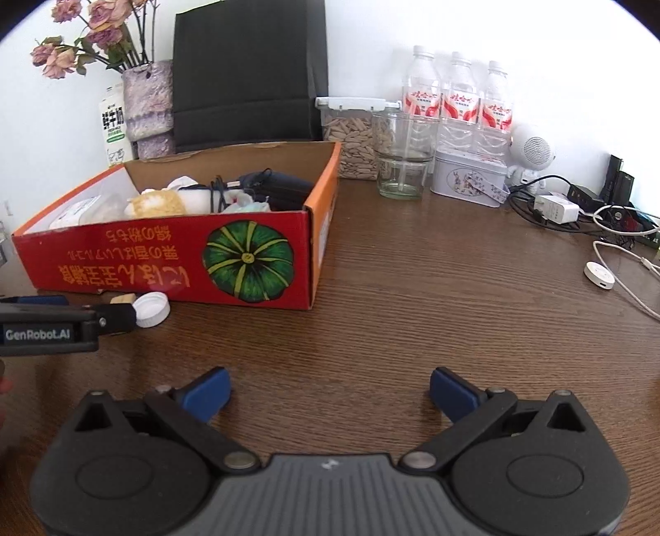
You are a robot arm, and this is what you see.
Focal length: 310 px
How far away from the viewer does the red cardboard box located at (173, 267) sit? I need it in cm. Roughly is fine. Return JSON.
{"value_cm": 19}

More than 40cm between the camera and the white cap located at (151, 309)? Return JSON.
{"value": false}

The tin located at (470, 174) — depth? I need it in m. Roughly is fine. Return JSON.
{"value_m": 0.37}

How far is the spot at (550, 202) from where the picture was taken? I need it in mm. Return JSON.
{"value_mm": 351}

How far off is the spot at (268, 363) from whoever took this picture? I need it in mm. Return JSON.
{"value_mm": 170}

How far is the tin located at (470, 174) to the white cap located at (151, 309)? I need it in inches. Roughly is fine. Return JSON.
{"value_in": 16}

